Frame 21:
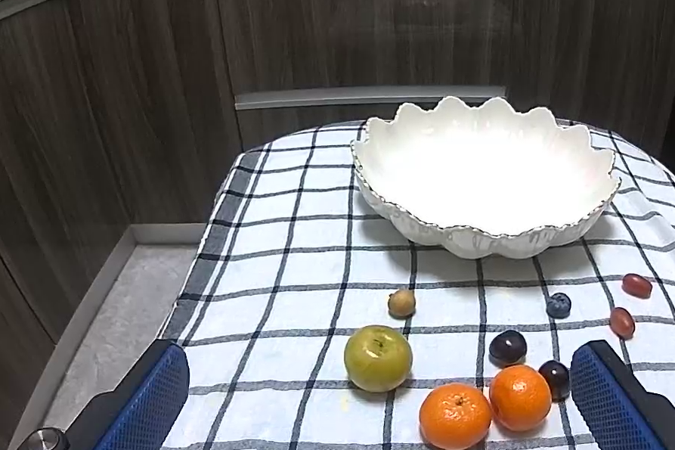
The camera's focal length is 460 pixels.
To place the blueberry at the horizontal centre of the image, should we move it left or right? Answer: left
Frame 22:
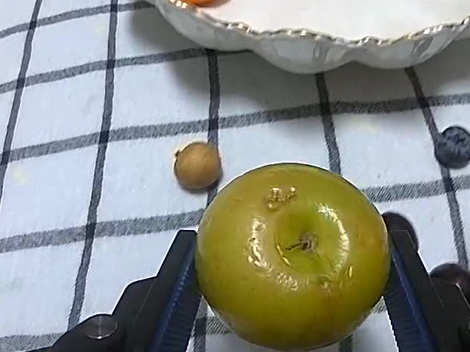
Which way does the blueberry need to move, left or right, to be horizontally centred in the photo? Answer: left
